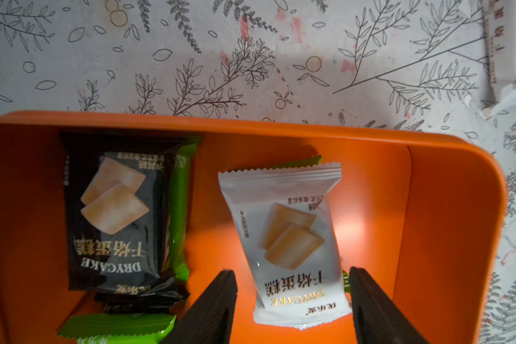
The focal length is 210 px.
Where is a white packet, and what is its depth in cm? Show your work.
Position in the image: (276, 200)
Edge pixels: (279, 169), (292, 326)
Span in pixels = √((292 − 279)² + (326 − 169)²) = 158 px
Actual span ≈ 7.7 cm
Depth = focal length × actual span ÷ span in pixels = 210 × 7.7 ÷ 158 = 10.2 cm
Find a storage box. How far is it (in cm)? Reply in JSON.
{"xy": [418, 198], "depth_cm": 11.9}
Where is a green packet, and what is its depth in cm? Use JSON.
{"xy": [93, 329], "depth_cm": 10.3}
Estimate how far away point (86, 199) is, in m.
0.092
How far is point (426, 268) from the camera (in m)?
0.111
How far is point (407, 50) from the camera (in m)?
0.115
